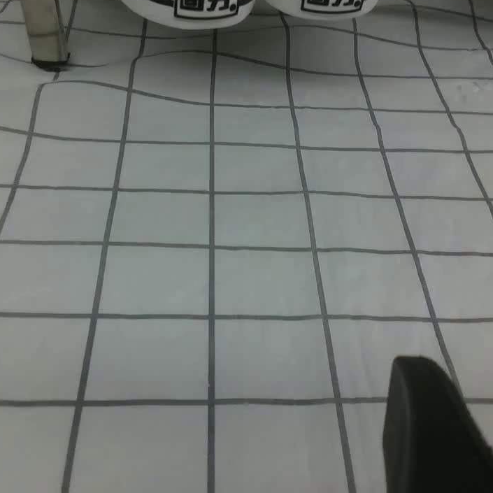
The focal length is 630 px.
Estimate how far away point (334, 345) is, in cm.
25.6
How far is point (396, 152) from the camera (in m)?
0.348
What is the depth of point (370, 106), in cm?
37.8
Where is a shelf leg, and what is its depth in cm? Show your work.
Position in the image: (44, 24)
Edge pixels: (26, 32), (62, 25)
Size in the image = sqrt((62 - 26)**2 + (32 - 25)**2) = 37 px
Real size ~ 2.1 cm
Distance = focal length * real size / size in the image = 630 * 2.1 / 37 = 35.8 cm
